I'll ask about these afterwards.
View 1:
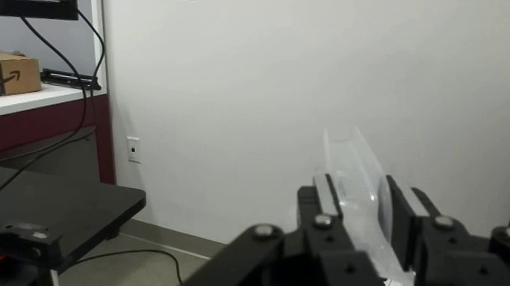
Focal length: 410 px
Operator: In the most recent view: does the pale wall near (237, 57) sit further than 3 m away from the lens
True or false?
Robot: false
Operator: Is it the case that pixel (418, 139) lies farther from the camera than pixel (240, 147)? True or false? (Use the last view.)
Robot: false
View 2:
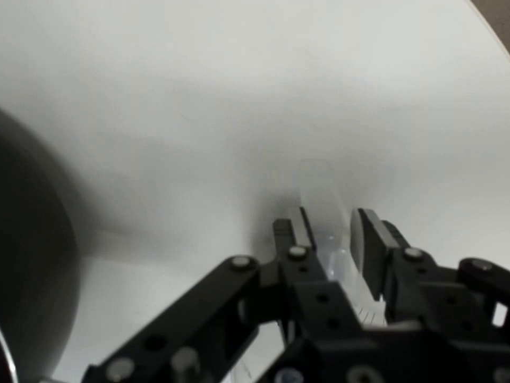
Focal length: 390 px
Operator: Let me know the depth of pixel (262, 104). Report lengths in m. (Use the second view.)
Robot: About 0.2 m from the camera.
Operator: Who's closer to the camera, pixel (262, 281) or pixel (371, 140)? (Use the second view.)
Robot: Pixel (262, 281), I think.
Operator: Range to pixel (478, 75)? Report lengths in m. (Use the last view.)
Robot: The depth is 0.2 m.
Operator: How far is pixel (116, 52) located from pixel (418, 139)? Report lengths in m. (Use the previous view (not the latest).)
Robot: About 1.2 m, straight-line.
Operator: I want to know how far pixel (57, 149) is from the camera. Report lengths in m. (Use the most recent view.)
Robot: The depth is 0.2 m.
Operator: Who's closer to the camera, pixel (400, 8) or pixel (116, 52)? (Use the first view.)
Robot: The closer one is pixel (400, 8).
